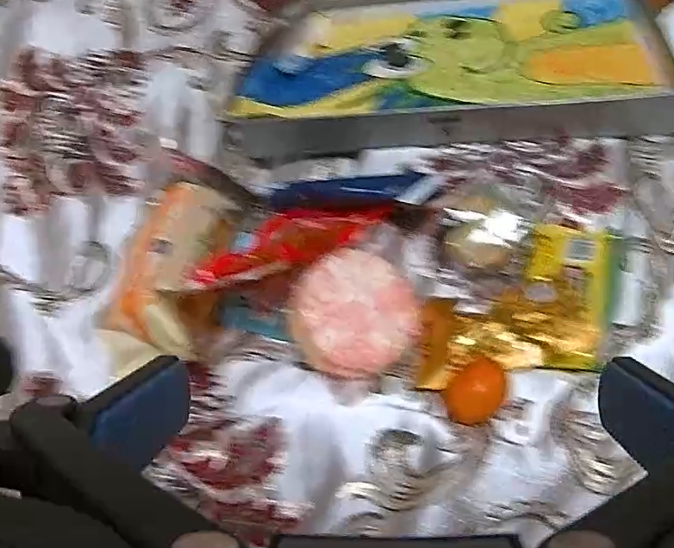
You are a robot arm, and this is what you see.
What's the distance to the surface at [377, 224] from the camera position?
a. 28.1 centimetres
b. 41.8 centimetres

b

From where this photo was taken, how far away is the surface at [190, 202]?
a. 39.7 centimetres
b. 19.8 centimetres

a

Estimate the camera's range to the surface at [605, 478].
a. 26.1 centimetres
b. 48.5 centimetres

a

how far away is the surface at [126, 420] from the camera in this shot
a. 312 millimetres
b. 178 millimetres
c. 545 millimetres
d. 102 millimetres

d

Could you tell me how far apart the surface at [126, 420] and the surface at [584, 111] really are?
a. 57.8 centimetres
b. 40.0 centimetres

b

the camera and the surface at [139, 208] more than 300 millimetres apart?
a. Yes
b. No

a

